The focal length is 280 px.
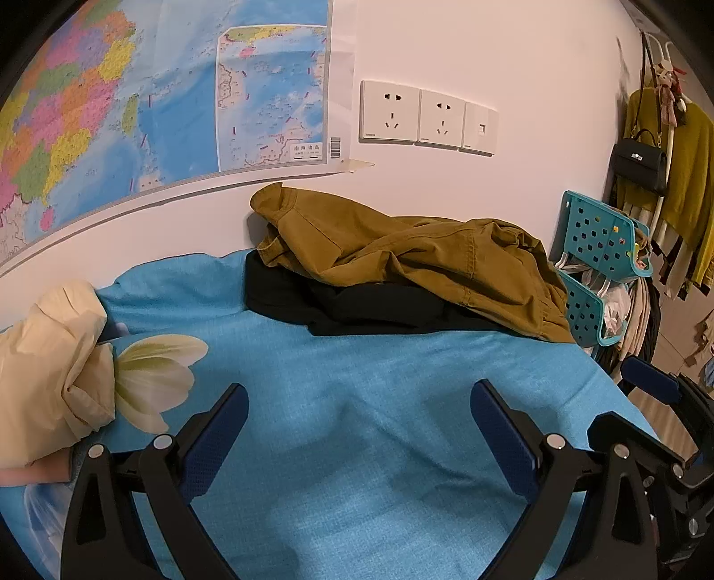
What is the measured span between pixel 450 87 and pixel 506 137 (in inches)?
6.20

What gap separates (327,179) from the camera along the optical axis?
0.34 m

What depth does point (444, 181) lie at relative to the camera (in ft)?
1.31

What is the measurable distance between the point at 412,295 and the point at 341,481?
0.621 feet

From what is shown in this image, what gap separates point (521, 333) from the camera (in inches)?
11.36

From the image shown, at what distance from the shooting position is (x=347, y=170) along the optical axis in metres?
0.34

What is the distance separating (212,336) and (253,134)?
241 mm

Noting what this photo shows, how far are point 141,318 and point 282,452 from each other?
279 mm

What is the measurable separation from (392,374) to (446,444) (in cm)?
8.5

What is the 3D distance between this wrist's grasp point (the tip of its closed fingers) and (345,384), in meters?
0.12

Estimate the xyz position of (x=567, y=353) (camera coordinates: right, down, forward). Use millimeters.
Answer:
(272, 68, 274)

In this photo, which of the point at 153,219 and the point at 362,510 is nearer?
the point at 362,510

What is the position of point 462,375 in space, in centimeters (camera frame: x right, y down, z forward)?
(10.3, 7.4, 24.9)

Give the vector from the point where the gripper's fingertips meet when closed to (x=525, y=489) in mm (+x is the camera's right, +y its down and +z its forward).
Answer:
(53, 24, -73)

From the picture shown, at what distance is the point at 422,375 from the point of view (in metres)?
0.25

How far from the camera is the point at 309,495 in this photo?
0.15 meters

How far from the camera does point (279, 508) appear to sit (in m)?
0.14

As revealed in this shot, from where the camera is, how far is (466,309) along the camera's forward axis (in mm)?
298

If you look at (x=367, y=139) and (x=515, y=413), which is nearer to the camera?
(x=515, y=413)

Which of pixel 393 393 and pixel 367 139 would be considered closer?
pixel 393 393

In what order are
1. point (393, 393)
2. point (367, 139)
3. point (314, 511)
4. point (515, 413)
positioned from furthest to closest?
1. point (367, 139)
2. point (393, 393)
3. point (314, 511)
4. point (515, 413)

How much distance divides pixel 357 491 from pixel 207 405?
14.6 cm

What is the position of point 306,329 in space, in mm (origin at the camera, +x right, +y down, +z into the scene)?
(-55, 31, 294)

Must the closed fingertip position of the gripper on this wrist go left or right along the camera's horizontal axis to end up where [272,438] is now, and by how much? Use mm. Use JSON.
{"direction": "left", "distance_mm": 67}

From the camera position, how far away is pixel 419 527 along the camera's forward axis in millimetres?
136

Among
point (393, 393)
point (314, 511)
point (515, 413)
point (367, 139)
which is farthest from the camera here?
point (367, 139)

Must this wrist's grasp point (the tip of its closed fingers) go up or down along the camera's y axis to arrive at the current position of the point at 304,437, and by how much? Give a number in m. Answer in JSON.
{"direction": "down", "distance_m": 0.072}
